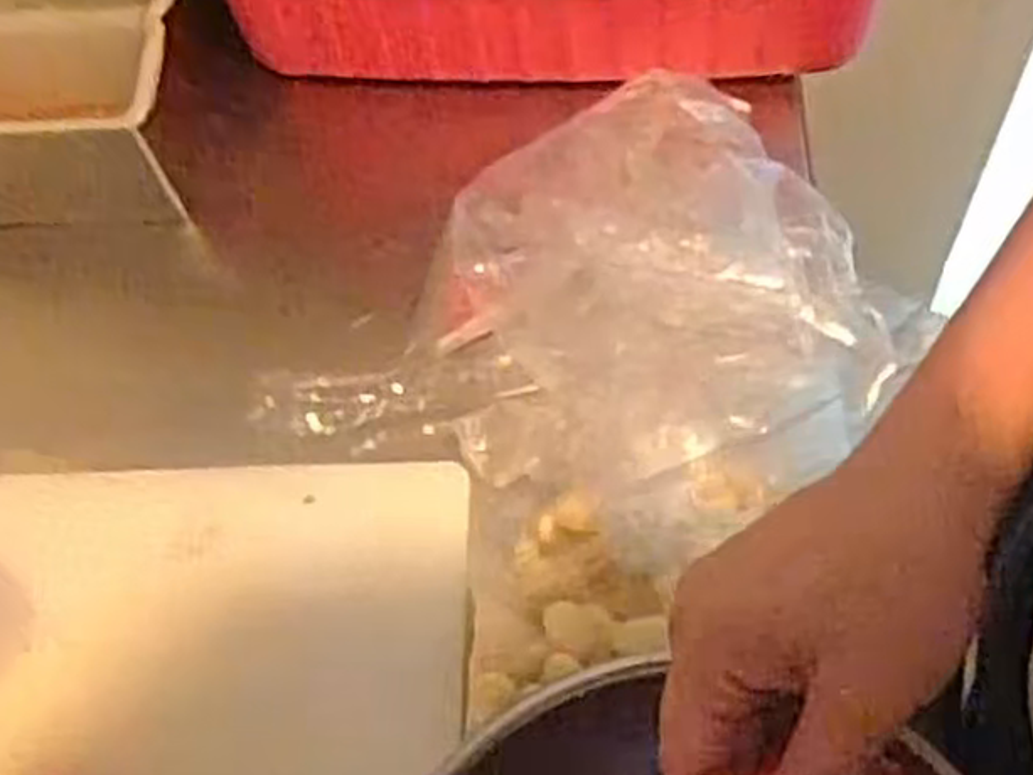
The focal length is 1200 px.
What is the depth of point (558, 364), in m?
0.494
